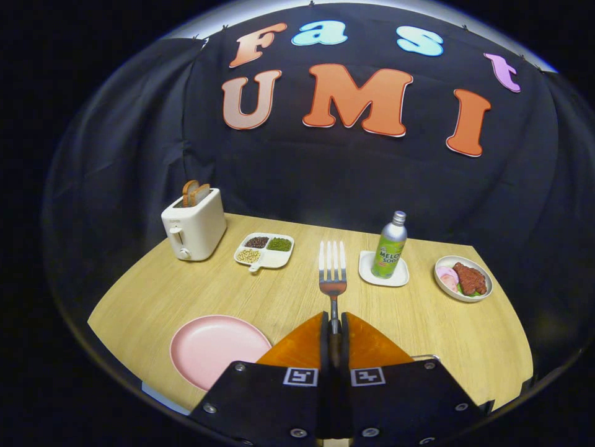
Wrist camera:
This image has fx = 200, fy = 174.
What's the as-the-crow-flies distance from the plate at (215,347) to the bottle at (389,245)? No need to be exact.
18 inches.

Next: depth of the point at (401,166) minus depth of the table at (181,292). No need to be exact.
7 inches.

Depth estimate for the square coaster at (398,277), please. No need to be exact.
18 inches.

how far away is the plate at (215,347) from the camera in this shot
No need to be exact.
12 inches.

